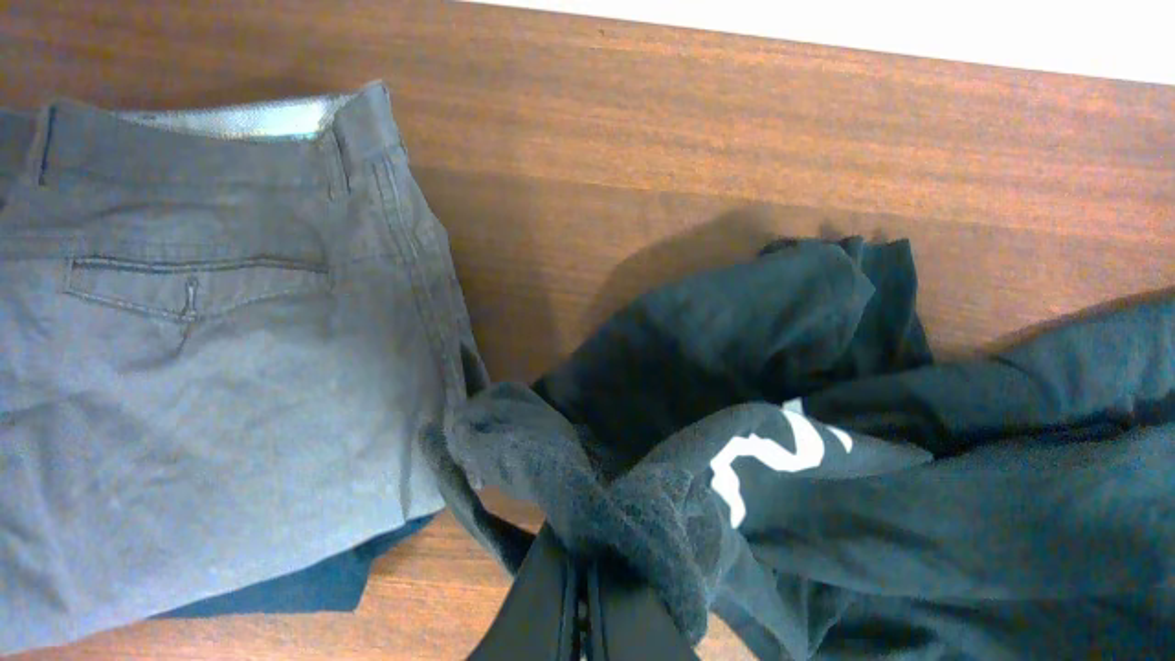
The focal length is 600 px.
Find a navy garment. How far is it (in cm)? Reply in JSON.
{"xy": [320, 588], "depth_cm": 32.2}
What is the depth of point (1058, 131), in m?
0.480
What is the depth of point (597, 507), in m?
0.090
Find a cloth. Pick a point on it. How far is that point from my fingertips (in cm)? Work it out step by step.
Where the fingertips would meet: pixel (583, 543), depth ≈ 9.5 cm
Cloth: pixel (239, 358), depth ≈ 29.7 cm
Forward = object depth - fingertip depth = 29.7 - 9.5 = 20.2 cm
Right of the fingertips ≈ -17.5 cm
Down from the fingertips ≈ -2.0 cm
Straight-line distance = sqrt(forward^2 + right^2 + down^2) = sqrt(20.2^2 + (-17.5)^2 + (-2.0)^2) = 26.8 cm
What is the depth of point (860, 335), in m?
0.409
